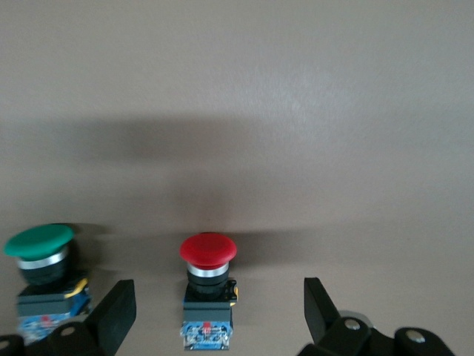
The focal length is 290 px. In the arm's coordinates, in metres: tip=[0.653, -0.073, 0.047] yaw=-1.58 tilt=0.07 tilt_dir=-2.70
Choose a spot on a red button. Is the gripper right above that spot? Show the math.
Red button: at (208, 289)
Spot straight below the gripper: (220, 264)
Gap right in the image ≈ -0.009 m
Gap up in the image ≈ -0.018 m
Image right, in the arm's axes = (cos(yaw), sin(yaw)) = (cos(-1.58), sin(-1.58)) = (-0.009, -1.000)
Image up, in the arm's axes = (-sin(yaw), cos(yaw)) = (1.000, -0.009)
Move = gap right · image right + gap up · image up = -0.009 · (-0.009, -1.000) + (-0.018) · (1.000, -0.009) = (-0.018, 0.009) m
Target = tip + move = (0.653, -0.073) + (-0.018, 0.009) = (0.635, -0.064) m
Length of the move = √((-0.018)² + 0.009²) = 0.02012 m
Lined up (within 0.02 m)? 0.02012 ≥ 0.02, so no
